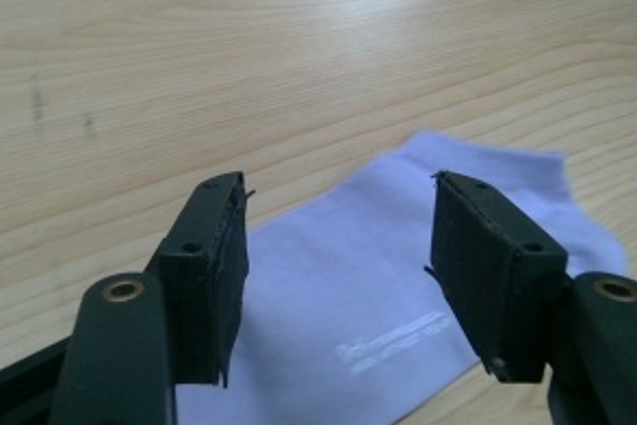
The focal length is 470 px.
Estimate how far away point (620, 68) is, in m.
0.244
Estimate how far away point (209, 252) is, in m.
0.074
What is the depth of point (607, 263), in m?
0.173
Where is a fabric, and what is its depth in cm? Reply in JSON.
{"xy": [352, 345], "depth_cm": 15.7}
